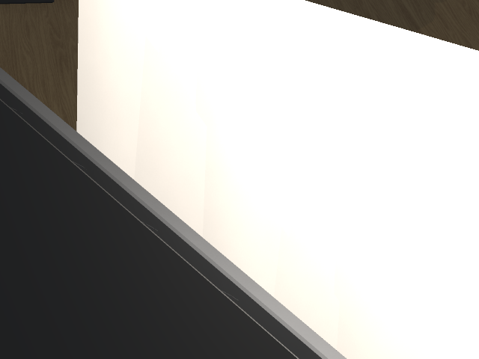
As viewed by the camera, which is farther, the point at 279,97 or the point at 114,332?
the point at 279,97

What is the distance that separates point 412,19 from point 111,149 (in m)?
3.333

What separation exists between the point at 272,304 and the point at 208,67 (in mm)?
352

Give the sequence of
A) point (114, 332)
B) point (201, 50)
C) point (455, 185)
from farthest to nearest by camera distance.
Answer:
point (201, 50)
point (455, 185)
point (114, 332)

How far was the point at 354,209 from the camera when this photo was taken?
1132mm

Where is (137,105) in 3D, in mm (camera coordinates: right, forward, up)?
(-56, 1206, 40)

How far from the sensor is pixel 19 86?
102.1 cm

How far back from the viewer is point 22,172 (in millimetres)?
1020

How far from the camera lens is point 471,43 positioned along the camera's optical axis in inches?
173.38

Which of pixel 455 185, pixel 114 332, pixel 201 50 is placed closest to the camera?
pixel 114 332

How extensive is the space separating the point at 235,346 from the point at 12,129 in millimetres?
214

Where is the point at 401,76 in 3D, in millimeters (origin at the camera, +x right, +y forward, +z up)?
(80, 1088, 51)

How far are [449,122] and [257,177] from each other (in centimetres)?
13.1

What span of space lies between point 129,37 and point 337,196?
0.151 m

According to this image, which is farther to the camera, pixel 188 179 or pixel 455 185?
pixel 188 179

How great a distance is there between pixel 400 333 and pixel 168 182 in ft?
0.532

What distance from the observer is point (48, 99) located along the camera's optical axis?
4075 mm

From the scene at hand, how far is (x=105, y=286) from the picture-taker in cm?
95.8

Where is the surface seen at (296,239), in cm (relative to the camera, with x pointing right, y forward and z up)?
(3.0, 116.4, -3.2)

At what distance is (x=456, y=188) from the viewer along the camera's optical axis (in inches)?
42.82

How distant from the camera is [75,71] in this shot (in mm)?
4207

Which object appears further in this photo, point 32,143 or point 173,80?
point 173,80

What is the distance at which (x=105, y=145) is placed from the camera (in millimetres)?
1230
